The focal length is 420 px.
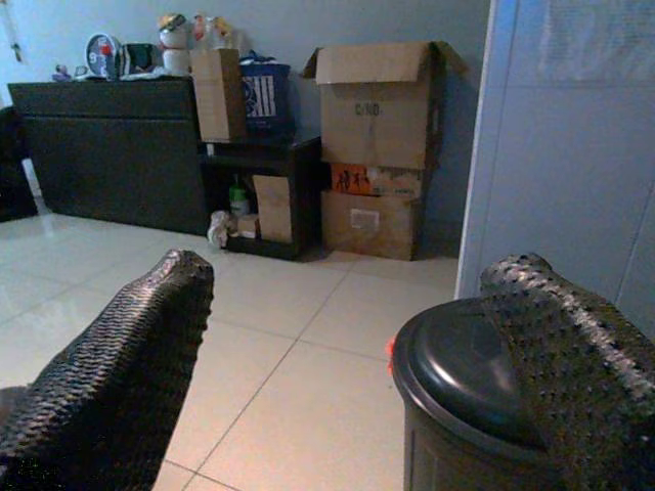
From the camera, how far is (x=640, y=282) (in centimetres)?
83.1

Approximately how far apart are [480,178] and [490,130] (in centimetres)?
9.9

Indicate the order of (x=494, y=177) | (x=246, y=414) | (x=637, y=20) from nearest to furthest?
(x=637, y=20) < (x=494, y=177) < (x=246, y=414)

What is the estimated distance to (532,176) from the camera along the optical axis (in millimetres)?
832

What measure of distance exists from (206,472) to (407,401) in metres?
0.58

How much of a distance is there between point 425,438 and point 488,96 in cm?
63.0

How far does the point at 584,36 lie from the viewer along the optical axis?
716mm

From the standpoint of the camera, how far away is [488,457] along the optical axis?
0.52 meters

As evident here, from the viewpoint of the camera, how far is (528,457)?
1.639 feet

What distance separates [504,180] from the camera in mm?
855

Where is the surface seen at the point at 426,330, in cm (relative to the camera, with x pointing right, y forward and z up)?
(17.0, 70.3, -15.4)

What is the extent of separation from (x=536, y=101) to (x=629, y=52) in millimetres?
152

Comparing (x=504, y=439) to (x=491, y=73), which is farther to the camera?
(x=491, y=73)

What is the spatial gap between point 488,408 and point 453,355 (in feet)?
0.33

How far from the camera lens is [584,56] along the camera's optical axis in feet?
2.39

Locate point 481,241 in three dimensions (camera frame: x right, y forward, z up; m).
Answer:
(0.346, 0.919, -0.004)

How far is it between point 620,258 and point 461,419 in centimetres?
52.9

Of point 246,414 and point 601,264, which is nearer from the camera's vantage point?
point 601,264

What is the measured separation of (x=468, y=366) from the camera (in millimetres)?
608

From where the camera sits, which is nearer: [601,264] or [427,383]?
[427,383]

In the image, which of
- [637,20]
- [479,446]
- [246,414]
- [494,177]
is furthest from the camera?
[246,414]

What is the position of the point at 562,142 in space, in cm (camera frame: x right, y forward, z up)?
(45.3, 79.1, 18.6)

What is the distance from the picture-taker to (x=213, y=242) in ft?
6.44
